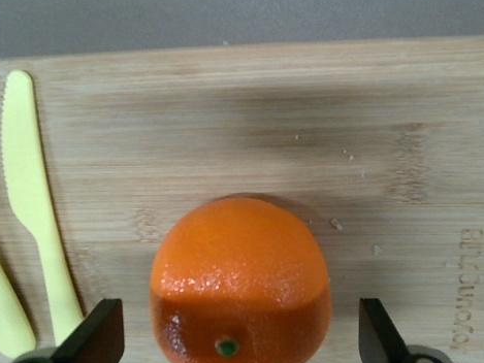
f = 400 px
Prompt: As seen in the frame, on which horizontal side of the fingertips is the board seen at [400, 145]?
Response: right

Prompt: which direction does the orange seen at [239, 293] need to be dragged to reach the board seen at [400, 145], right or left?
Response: right

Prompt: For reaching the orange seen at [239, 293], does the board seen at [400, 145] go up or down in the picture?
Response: down

